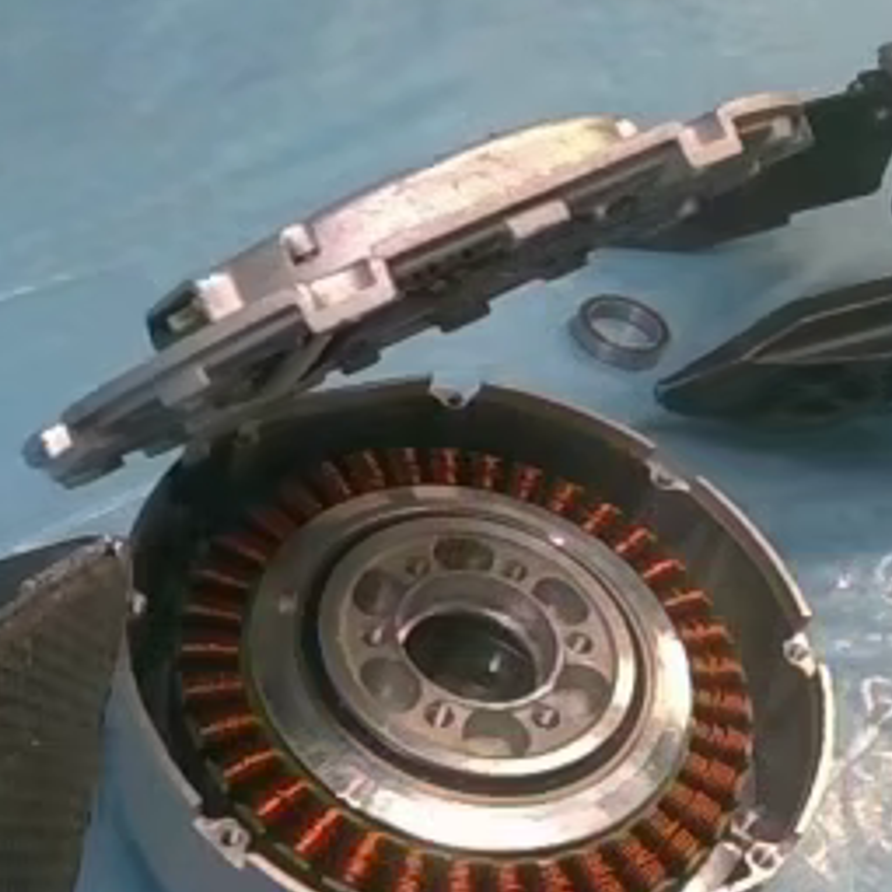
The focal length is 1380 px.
| viewer distance to the flat silver-grey metal lid at (435, 239) (inches) | 5.6 |
| the flat silver-grey metal lid at (435, 239) max extent (inches) | 3.7 |
